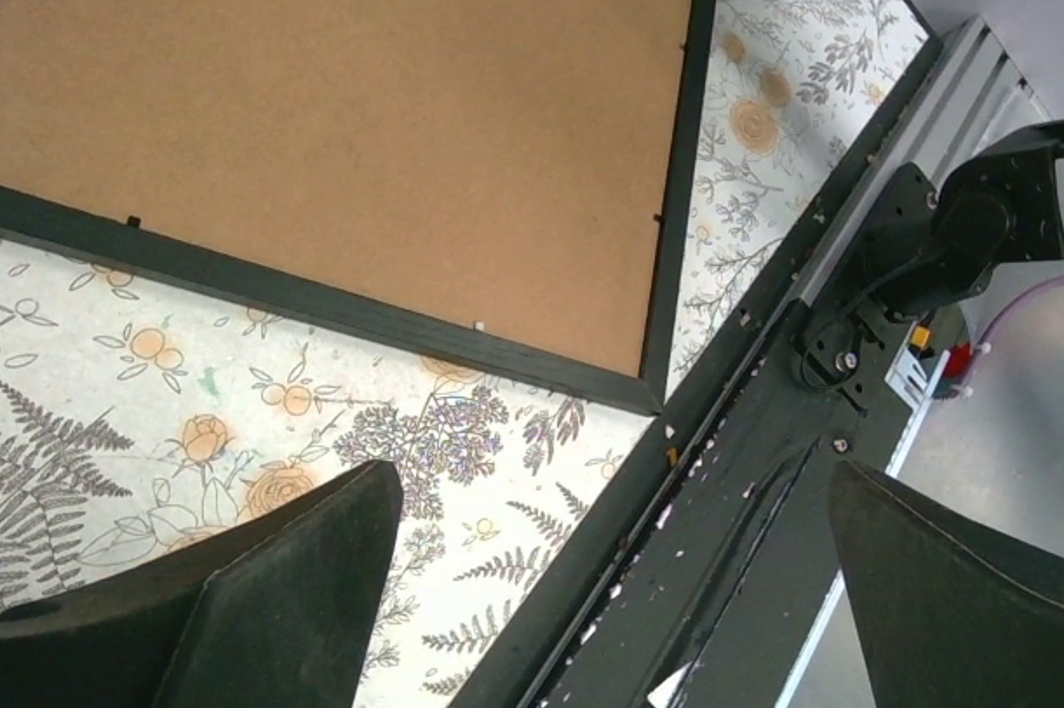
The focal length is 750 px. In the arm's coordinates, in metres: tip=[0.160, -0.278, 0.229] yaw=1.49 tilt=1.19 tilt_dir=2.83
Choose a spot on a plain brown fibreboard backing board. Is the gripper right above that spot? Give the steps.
Plain brown fibreboard backing board: pixel (371, 117)
Going straight down, the gripper lands at: (378, 521)
Error right in the image ≈ -0.022 m
Error up in the image ≈ 0.190 m
Image right, in the arm's axes = (cos(yaw), sin(yaw)) = (cos(1.49), sin(1.49)) = (0.081, 0.997)
Image up, in the arm's axes = (-sin(yaw), cos(yaw)) = (-0.997, 0.081)
Move = error right × image right + error up × image up = -0.022 × (0.081, 0.997) + 0.190 × (-0.997, 0.081) = (-0.191, -0.007) m
New position = tip + move = (0.160, -0.278) + (-0.191, -0.007) = (-0.031, -0.285) m
Length of the move = √((-0.191)² + (-0.007)²) = 0.191 m
Lined up (within 0.02 m)? 0.191 ≥ 0.02, so no
